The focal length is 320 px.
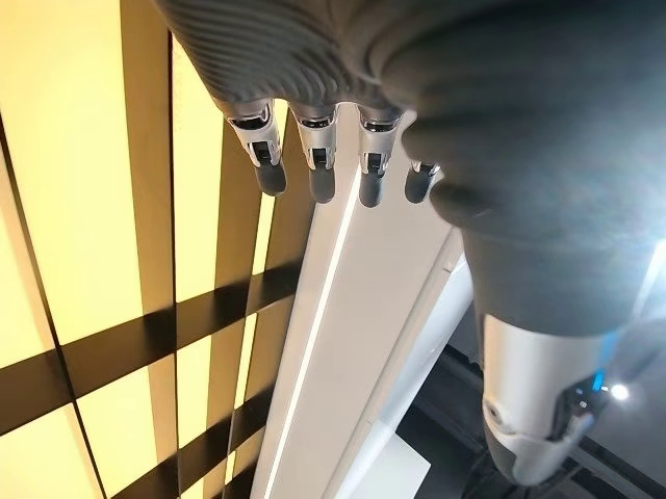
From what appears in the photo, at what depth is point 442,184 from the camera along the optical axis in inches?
2.62

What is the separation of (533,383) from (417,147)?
0.189 ft

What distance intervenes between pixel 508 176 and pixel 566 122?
0.010 meters

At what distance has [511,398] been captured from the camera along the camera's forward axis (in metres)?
0.079

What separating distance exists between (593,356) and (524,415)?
22 millimetres

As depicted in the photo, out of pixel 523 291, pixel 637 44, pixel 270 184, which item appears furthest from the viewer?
pixel 270 184

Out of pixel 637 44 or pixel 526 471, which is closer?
pixel 637 44

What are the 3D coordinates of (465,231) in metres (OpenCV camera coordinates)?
(0.025, -0.007, 0.065)

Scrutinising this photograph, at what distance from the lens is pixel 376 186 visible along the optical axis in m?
0.175

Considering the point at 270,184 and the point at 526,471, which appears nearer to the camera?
the point at 526,471

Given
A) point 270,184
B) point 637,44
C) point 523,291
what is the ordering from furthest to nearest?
point 270,184 > point 523,291 > point 637,44

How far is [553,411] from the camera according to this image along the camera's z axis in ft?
0.246

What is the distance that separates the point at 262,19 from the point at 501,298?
76 mm

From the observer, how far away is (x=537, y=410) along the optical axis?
76 millimetres

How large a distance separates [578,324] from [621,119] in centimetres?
3.7

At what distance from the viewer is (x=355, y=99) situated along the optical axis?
0.288ft

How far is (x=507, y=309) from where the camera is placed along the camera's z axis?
6.8 centimetres

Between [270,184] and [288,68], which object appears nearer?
[288,68]

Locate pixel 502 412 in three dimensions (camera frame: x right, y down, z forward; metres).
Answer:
(0.041, 0.036, 0.082)

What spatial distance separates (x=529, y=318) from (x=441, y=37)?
54mm

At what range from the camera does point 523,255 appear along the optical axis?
0.199 ft

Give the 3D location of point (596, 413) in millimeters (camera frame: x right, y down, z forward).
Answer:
(59, 33, 74)

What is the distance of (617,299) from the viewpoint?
0.197ft
